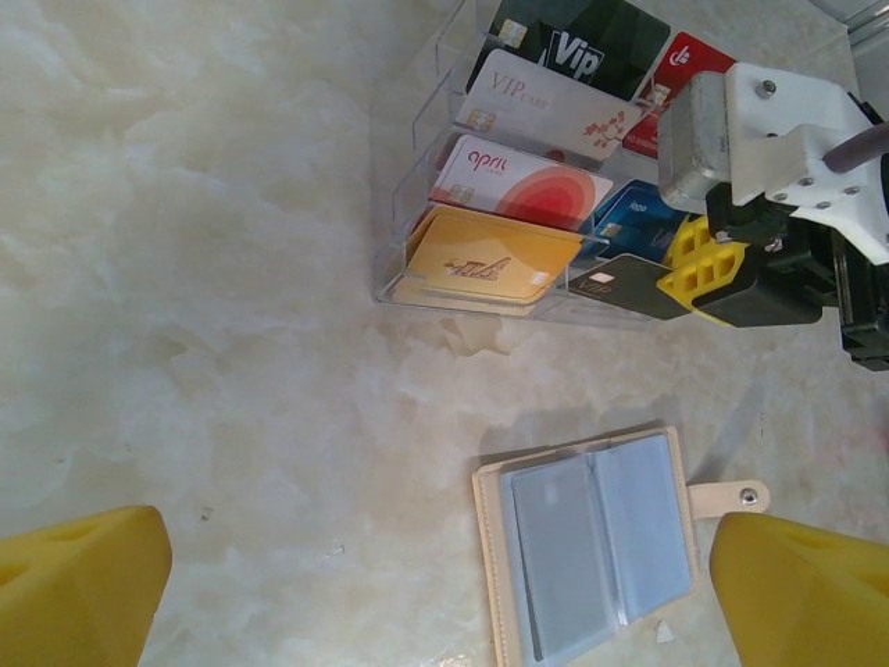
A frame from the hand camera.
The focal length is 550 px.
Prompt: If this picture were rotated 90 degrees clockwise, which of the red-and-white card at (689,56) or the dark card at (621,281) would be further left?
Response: the dark card

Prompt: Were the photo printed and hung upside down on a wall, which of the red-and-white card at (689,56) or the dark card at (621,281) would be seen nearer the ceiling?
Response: the dark card

